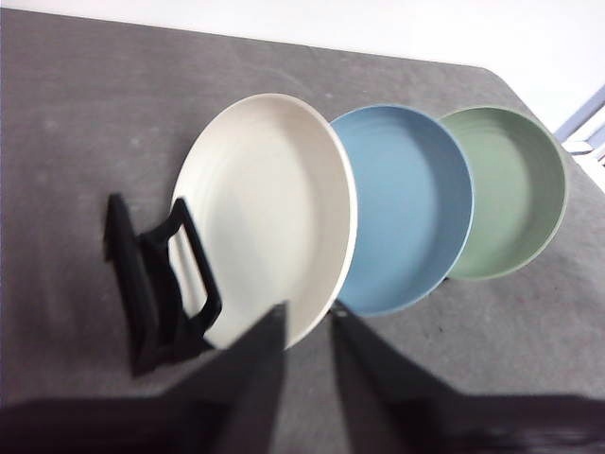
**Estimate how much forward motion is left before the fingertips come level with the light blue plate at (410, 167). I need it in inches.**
around 11.3 in

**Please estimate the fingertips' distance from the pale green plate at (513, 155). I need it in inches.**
around 16.8 in

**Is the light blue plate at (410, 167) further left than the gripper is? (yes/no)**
no

